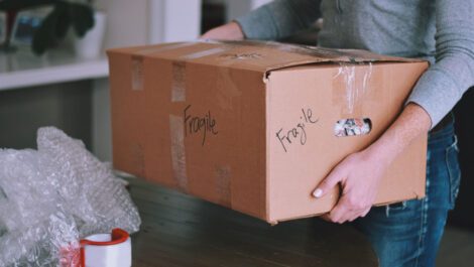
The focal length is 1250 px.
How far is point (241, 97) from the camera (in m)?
2.381
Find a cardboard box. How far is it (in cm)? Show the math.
Location: (256, 120)
Endpoints: (114, 114), (426, 138)
Span in pixels = √((426 - 114)² + (138 - 114)²) = 313 px
Actual span ≈ 62.0 cm
Depth = focal length · actual span / span in pixels = 1250 · 62.0 / 313 = 247.6 cm
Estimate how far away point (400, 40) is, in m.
2.736
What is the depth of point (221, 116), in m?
2.448
